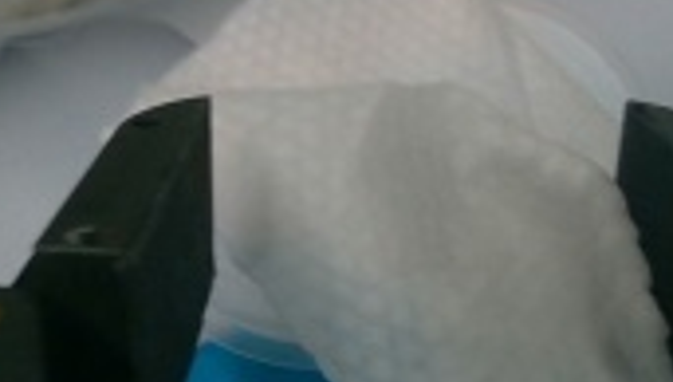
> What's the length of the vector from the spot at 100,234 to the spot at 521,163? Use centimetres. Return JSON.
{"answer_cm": 5.3}
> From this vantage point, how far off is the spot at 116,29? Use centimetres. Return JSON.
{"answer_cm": 20.0}
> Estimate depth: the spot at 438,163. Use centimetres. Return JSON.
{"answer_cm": 10.7}
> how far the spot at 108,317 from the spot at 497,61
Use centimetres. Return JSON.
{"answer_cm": 8.2}
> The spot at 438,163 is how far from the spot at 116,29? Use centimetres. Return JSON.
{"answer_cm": 11.9}
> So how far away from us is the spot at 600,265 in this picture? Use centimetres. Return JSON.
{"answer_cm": 9.6}
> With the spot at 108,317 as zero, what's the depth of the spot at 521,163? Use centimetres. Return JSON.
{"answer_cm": 3.2}
